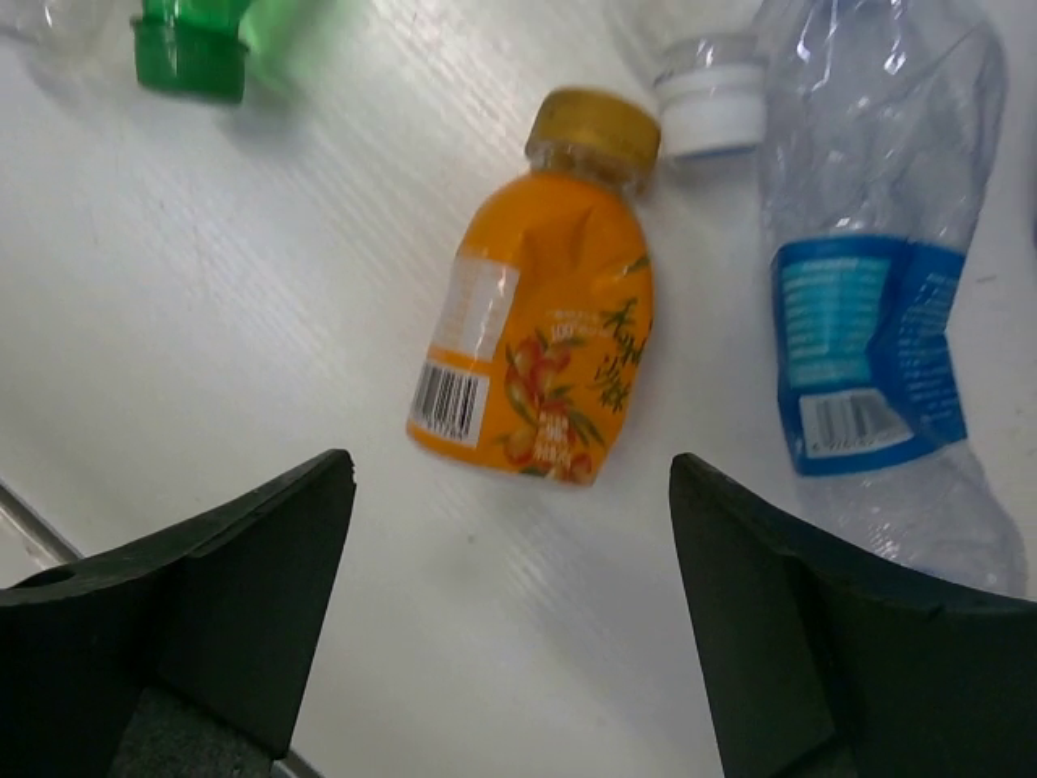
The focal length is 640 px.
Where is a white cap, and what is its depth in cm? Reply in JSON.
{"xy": [710, 106], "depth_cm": 17.0}
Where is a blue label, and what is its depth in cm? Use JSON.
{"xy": [869, 401], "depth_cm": 16.1}
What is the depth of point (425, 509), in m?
0.254
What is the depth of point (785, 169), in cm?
21.4
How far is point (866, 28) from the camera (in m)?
0.203
